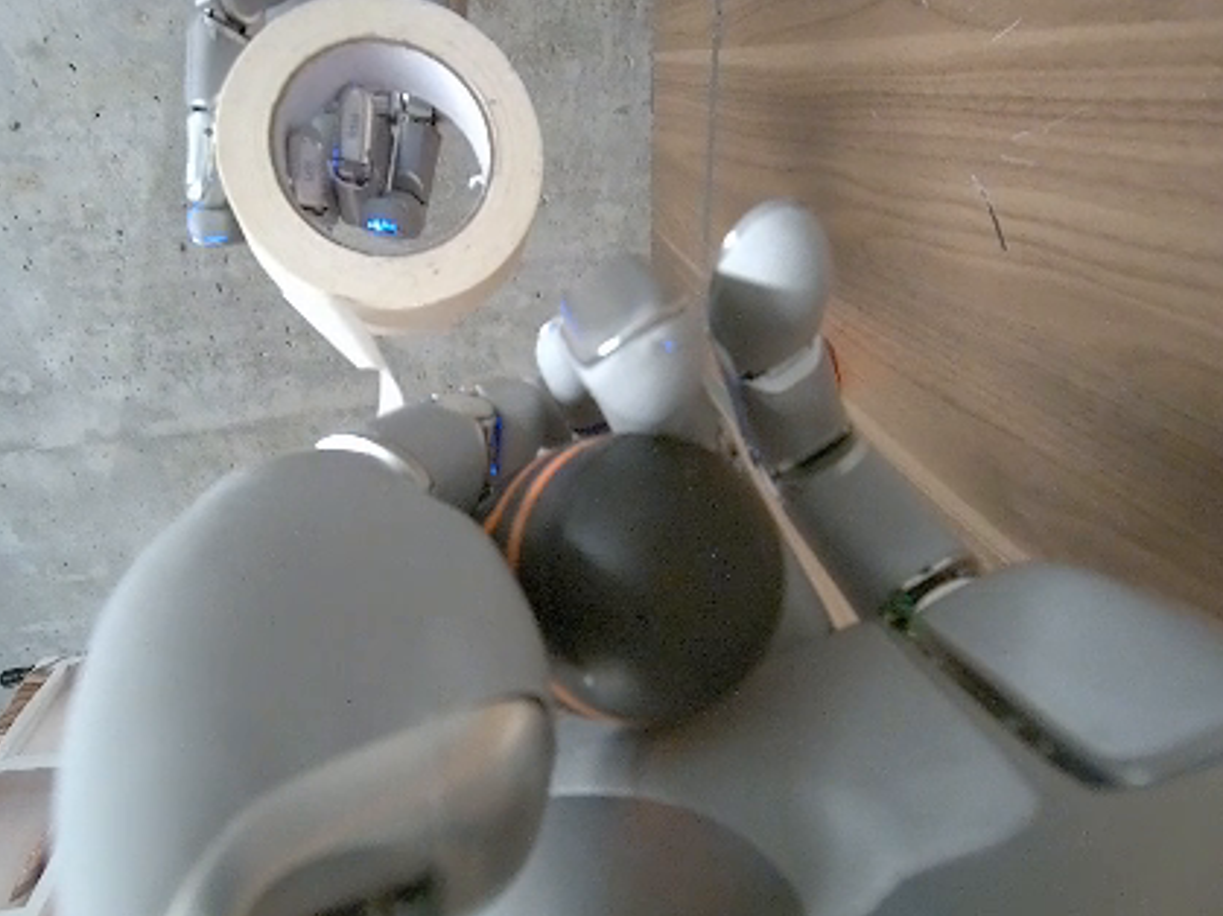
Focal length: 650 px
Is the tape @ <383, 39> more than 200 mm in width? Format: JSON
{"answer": false}
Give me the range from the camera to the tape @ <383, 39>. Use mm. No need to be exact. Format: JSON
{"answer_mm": 240}
